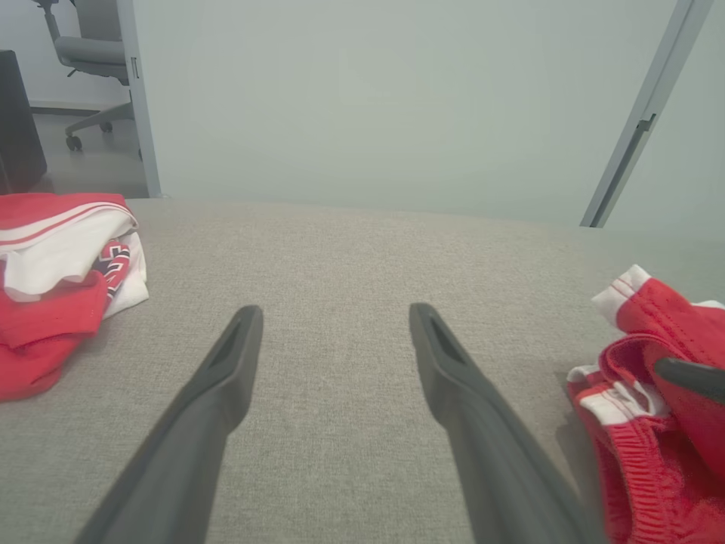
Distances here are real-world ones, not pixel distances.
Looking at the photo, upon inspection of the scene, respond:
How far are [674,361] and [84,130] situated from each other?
2960mm

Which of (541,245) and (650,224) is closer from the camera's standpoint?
(541,245)

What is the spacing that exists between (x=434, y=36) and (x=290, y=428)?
2.390ft

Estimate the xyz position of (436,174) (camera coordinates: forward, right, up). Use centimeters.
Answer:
(82.8, 16.2, 21.0)

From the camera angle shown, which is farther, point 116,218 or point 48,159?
point 48,159

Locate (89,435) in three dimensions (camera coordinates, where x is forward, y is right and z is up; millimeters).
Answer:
(192, -153, -92)

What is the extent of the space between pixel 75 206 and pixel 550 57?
2.652 ft

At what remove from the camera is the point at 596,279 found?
0.39m

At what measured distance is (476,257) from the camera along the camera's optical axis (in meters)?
0.41

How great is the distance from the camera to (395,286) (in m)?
0.34

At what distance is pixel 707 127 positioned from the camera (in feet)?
2.65

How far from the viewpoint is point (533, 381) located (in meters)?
0.26

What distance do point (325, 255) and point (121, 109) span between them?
8.021 ft

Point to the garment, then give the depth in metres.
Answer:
(682, 341), 0.200 metres

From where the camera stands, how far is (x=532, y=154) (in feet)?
2.68

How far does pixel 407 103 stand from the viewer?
29.46 inches

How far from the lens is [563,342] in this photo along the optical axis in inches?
11.71

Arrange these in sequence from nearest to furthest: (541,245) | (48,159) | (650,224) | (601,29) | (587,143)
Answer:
(541,245) < (601,29) < (587,143) < (650,224) < (48,159)
